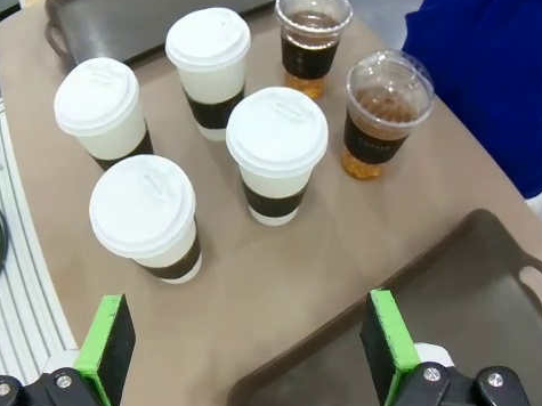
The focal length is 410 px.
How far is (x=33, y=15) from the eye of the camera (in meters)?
0.654

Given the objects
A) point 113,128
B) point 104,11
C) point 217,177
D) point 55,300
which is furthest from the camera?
point 104,11

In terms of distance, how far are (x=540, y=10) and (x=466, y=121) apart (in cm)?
24.5

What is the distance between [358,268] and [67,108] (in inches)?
13.76

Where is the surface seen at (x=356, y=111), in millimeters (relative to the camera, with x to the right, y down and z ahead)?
(85, -90, 396)

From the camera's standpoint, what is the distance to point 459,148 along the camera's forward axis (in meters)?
0.544

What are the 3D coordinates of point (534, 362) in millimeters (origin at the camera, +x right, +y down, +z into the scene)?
(329, 201, 417)

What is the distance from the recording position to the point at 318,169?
0.524m

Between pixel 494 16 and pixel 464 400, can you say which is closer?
pixel 464 400

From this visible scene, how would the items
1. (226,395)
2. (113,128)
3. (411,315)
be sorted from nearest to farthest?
(113,128)
(226,395)
(411,315)

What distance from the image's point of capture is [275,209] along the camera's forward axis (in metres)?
0.434

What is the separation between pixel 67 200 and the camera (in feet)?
1.634

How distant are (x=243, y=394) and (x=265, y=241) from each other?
0.176 metres

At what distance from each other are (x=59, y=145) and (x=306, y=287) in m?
0.389

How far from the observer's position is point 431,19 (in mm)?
587

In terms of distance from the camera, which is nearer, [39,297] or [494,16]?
[494,16]

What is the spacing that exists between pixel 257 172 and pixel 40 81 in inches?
18.37

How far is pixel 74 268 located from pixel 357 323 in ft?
1.108

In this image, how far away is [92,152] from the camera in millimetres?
327

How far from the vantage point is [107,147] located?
31.5 cm

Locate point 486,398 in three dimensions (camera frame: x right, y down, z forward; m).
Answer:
(0.052, 0.047, 0.082)

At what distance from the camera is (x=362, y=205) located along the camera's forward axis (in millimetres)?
503

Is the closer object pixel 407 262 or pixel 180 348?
pixel 180 348
